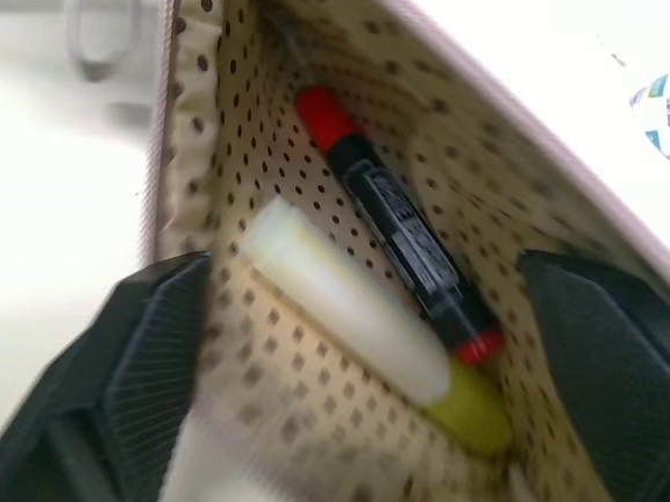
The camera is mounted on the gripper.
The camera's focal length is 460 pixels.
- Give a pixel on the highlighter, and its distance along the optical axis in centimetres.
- x=342, y=308, 13 centimeters
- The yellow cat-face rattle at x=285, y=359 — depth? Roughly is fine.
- I can't spot any yellow cat-face rattle.
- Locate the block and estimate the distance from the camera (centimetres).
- I can't tell, because I don't see any block.
